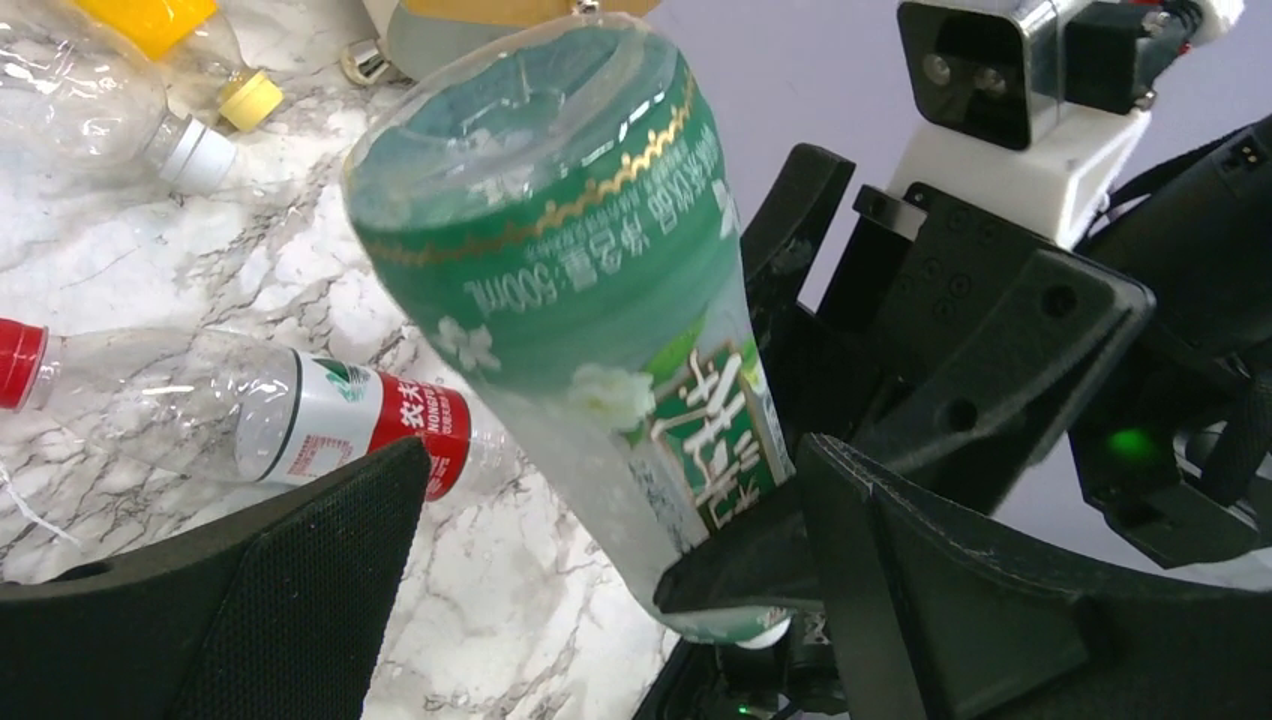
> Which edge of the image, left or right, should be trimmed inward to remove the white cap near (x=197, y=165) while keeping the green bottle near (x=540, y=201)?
Left
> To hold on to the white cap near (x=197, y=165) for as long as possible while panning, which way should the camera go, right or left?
Left
